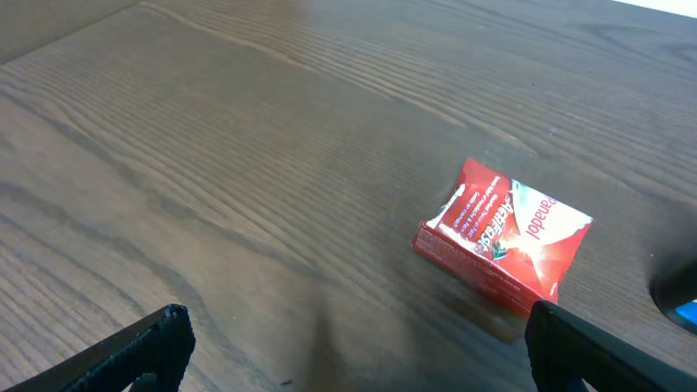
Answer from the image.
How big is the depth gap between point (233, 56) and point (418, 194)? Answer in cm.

11.2

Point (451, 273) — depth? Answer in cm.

22.5

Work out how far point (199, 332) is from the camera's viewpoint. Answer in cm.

20.3

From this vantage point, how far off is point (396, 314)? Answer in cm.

21.0

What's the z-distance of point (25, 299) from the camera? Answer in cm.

21.4

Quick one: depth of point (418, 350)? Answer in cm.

19.7

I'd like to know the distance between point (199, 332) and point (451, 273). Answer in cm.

15.5

